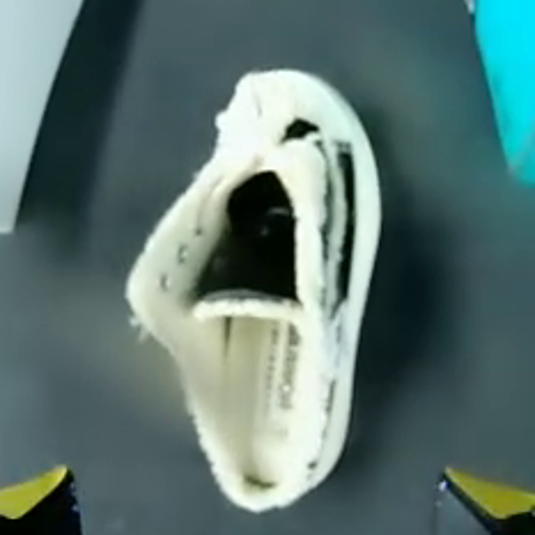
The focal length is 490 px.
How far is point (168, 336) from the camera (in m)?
0.236
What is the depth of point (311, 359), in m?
0.224
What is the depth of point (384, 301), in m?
0.291
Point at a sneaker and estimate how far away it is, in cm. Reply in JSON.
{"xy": [260, 295], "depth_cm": 23.1}
